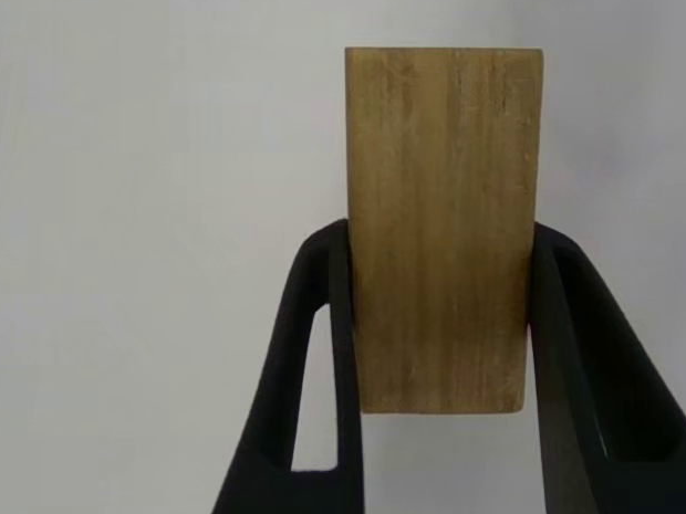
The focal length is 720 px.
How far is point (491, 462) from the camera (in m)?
0.277
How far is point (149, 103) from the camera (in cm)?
25.1
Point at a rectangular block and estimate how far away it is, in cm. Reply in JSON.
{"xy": [443, 103], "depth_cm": 10.5}
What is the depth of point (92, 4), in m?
0.244
